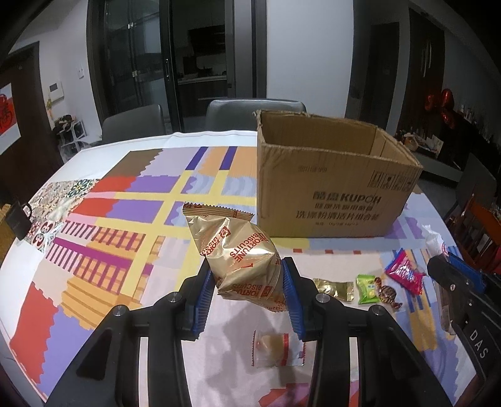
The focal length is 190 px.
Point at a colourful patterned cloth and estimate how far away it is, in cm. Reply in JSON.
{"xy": [124, 246], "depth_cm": 27.7}
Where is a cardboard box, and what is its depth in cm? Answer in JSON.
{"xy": [331, 177], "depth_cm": 20.3}
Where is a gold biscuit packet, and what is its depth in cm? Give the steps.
Location: (242, 256)
Endpoints: (210, 268), (270, 240)
Apparent size = √((270 - 210)² + (268 - 240)²) = 66 px
True size ≈ 3.6 cm
Distance from the camera = focal length × true size / apparent size = 190 × 3.6 / 66 = 10.4 cm
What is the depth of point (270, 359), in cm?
16.0
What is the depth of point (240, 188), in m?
0.385
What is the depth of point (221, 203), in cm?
35.0
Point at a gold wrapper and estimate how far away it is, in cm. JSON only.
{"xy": [341, 291], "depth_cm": 21.2}
